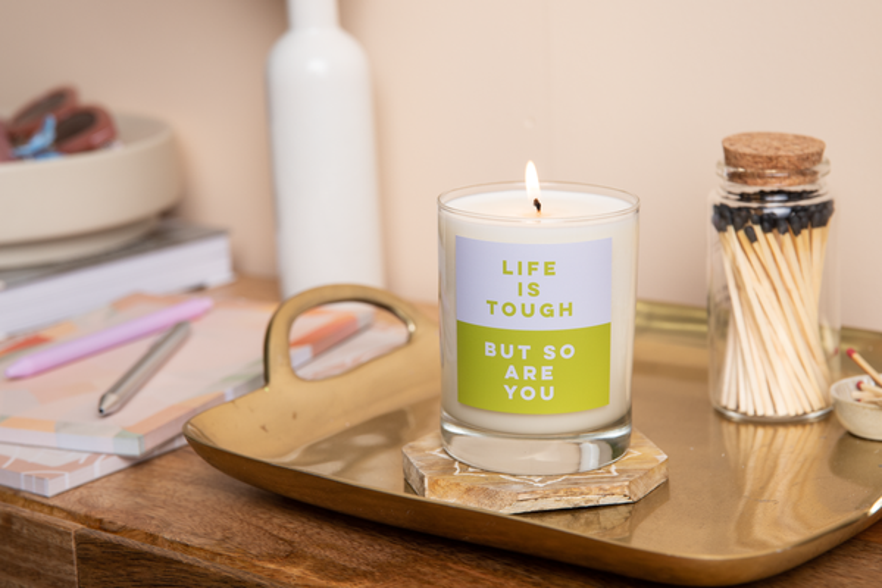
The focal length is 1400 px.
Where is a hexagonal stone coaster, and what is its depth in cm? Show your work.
Location: (532, 488)
Opposite edges: (406, 477), (665, 479)
Apparent size = sqrt((665 - 406)^2 + (479 - 477)^2) = 259 px
True size: about 9.6 cm
Depth = focal length * true size / apparent size = 1400 * 9.6 / 259 = 51.9 cm
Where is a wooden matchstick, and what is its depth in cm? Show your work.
Location: (772, 313)
Opposite edges: (765, 215), (779, 415)
Apparent size = sqrt((779 - 765)^2 + (415 - 215)^2) = 200 px
True size: about 8.5 cm
Depth = focal length * true size / apparent size = 1400 * 8.5 / 200 = 59.5 cm
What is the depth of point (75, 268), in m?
0.79
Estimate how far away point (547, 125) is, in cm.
75.2
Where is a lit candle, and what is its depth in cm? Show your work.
Location: (538, 324)
Opposite edges: (532, 168), (535, 471)
Apparent size = sqrt((535 - 532)^2 + (471 - 168)^2) = 303 px
True size: about 11.4 cm
Depth = focal length * true size / apparent size = 1400 * 11.4 / 303 = 52.7 cm
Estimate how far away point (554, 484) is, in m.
0.52
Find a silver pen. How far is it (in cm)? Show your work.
Location: (143, 369)
Opposite edges: (100, 413), (188, 324)
Apparent size = sqrt((188 - 100)^2 + (413 - 324)^2) = 125 px
True size: about 5.9 cm
Depth = focal length * true size / apparent size = 1400 * 5.9 / 125 = 66.1 cm
